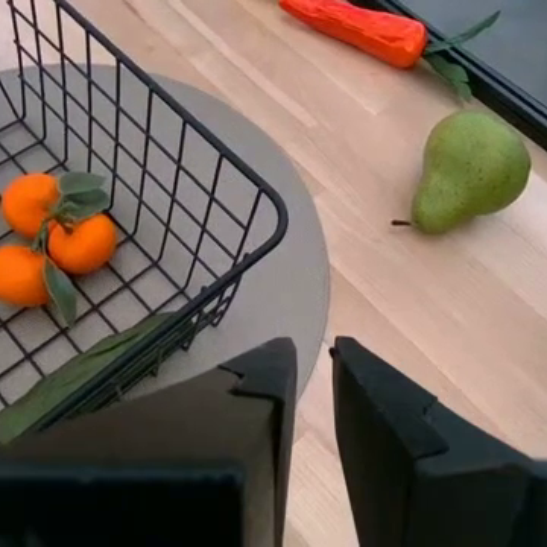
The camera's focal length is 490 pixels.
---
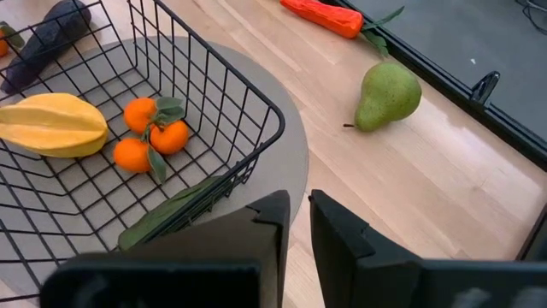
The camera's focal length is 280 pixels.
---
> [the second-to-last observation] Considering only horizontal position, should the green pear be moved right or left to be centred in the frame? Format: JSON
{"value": "left"}
